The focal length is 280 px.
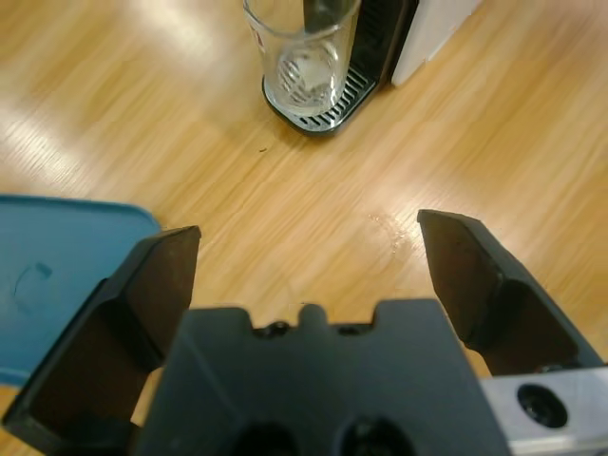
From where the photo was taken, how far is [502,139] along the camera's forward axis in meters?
0.261

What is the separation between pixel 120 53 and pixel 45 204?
0.166 m

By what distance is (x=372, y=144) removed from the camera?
0.264 meters

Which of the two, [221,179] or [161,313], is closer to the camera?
[161,313]

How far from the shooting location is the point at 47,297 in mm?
251

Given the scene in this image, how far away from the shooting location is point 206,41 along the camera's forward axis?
27.7 cm

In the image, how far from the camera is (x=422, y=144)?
263 millimetres

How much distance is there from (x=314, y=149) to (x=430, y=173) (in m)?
0.109

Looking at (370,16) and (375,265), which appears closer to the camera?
(370,16)

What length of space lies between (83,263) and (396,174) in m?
0.297

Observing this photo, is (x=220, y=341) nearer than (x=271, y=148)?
Yes

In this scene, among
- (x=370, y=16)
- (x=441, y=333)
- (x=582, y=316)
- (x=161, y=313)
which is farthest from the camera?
(x=582, y=316)

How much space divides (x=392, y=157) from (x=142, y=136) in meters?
0.239

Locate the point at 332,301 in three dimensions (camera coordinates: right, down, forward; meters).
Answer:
(0.020, 0.049, 0.250)

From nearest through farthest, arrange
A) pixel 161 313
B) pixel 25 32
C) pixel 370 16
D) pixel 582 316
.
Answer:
pixel 161 313, pixel 370 16, pixel 582 316, pixel 25 32

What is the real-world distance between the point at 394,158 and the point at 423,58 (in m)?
0.091

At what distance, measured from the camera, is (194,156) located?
0.266 m

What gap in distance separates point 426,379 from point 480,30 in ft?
1.174

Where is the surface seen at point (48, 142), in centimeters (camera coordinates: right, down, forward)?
(-25.6, -10.2, 27.0)

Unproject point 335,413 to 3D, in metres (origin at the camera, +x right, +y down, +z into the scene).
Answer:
(0.004, 0.024, 0.041)

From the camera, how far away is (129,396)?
0.077 meters

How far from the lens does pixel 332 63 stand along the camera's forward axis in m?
0.189

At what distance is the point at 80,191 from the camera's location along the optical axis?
0.868 ft
